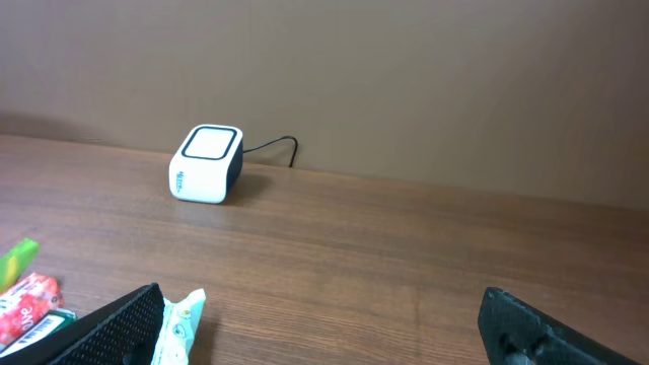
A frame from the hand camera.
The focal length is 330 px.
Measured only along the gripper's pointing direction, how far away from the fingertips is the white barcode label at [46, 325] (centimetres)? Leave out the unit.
11.0
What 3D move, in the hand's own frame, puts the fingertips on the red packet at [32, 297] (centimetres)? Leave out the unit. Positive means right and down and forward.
[-22.7, 11.8, 12.2]
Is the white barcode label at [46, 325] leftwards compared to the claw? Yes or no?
yes
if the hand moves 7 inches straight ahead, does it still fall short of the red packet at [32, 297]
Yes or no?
no
